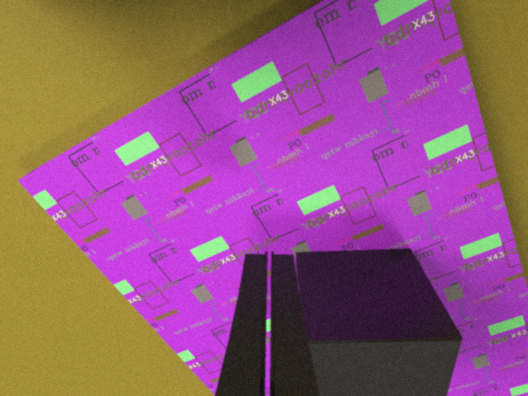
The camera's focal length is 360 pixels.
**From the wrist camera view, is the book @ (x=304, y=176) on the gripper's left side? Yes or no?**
No.

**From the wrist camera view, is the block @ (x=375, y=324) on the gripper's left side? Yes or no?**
No.

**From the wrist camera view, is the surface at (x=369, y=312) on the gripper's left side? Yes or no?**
No.

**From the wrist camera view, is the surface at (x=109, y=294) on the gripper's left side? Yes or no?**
Yes.

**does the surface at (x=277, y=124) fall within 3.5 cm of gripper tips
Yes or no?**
No.

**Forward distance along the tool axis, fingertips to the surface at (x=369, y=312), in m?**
0.006 m.

